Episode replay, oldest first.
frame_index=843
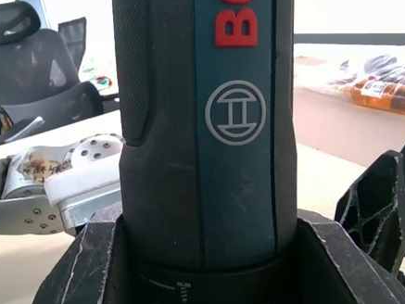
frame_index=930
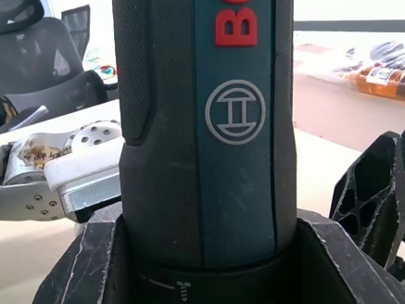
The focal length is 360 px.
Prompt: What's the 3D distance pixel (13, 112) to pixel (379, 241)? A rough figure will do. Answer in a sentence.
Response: The vector from pixel (13, 112) to pixel (379, 241) has a length of 59 inches.

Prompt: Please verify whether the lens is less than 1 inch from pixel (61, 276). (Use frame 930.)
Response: no

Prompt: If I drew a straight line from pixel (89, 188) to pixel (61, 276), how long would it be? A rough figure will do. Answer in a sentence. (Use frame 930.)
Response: A string stretched from pixel (89, 188) to pixel (61, 276) would measure 4 inches.

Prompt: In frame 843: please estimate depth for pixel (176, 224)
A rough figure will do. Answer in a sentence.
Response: In camera coordinates, pixel (176, 224) has a depth of 3 inches.

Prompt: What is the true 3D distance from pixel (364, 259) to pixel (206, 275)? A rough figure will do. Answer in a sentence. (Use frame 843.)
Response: From pixel (364, 259) to pixel (206, 275) it is 1 inch.

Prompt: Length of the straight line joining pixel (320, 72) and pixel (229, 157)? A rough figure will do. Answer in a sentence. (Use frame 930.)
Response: Between pixel (320, 72) and pixel (229, 157), the distance is 25 inches.

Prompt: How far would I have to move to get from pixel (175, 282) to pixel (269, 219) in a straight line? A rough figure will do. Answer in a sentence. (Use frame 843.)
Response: The real-world distance between pixel (175, 282) and pixel (269, 219) is approximately 1 inch.

